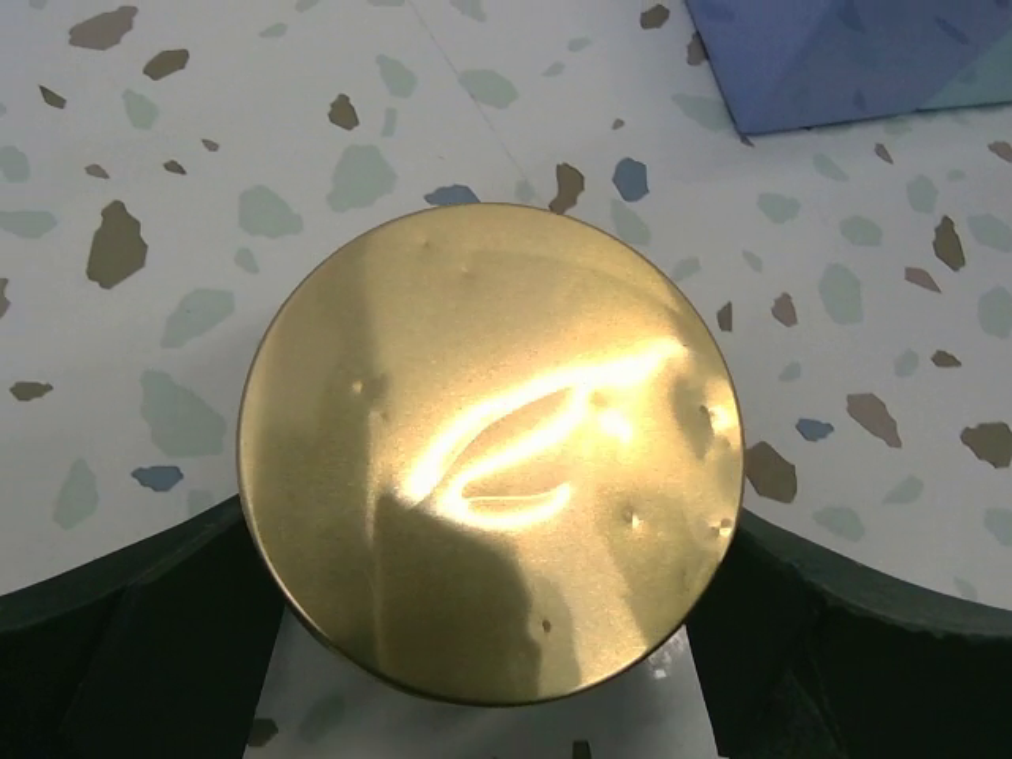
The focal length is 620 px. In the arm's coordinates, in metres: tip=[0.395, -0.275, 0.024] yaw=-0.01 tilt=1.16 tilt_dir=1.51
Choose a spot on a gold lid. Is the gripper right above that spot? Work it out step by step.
Gold lid: pixel (490, 426)
Going straight down, the gripper lands at: (482, 486)
Error right in the image ~ -0.004 m
Error up in the image ~ 0.000 m
Image right, in the arm's axes = (cos(yaw), sin(yaw)) = (cos(-0.01), sin(-0.01)) = (1.000, -0.010)
Image up, in the arm's axes = (-sin(yaw), cos(yaw)) = (0.010, 1.000)
Move = error right * image right + error up * image up = -0.004 * (1.000, -0.010) + 0.000 * (0.010, 1.000) = (-0.004, 0.000) m
New position = tip + move = (0.395, -0.275) + (-0.004, 0.000) = (0.391, -0.275) m
Length of the move = sqrt((-0.004)**2 + 0.000**2) = 0.004 m
Lined up (within 0.02 m)? 0.004 < 0.02, so yes
